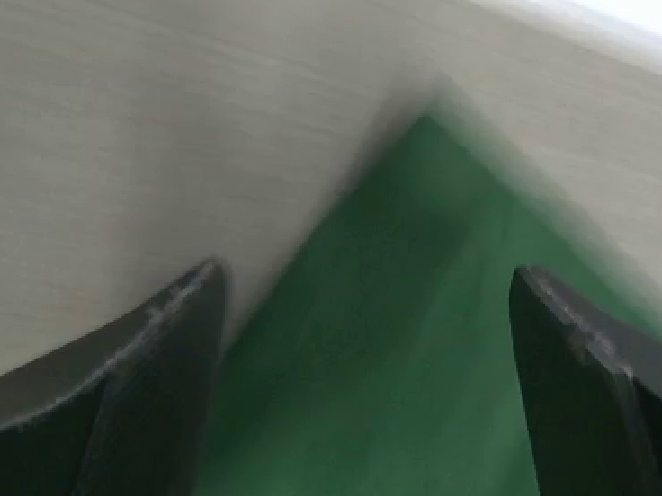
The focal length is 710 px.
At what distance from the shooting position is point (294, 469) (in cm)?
16.3

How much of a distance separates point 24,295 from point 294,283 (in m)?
0.06

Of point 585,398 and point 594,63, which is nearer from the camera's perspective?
point 585,398

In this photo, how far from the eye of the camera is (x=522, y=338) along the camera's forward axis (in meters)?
0.14

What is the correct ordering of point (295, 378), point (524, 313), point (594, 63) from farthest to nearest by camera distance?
1. point (594, 63)
2. point (295, 378)
3. point (524, 313)

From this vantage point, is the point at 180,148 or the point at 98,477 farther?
the point at 180,148

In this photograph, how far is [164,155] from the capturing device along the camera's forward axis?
0.15m

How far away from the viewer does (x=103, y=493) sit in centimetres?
8.8

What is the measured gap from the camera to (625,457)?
0.272 ft

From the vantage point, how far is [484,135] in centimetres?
17.6

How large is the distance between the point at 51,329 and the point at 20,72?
5.2 cm

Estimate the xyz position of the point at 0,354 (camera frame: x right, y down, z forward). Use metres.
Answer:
(-0.065, 0.021, 0.146)

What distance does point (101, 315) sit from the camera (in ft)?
0.50

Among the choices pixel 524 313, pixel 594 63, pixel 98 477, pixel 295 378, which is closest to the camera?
pixel 98 477

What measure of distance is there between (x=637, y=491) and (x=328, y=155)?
0.10 meters

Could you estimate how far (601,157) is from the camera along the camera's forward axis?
0.613ft

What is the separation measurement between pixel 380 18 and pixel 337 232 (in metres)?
0.05

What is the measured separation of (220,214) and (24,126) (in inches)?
1.69

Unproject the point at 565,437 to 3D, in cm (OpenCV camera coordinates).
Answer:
(3.6, 2.9, 10.8)

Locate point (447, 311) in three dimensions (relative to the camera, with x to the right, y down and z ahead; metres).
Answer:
(0.028, 0.015, 0.171)

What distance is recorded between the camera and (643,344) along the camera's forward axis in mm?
96

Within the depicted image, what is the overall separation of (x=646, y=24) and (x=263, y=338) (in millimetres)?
139

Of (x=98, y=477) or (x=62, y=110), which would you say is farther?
(x=62, y=110)
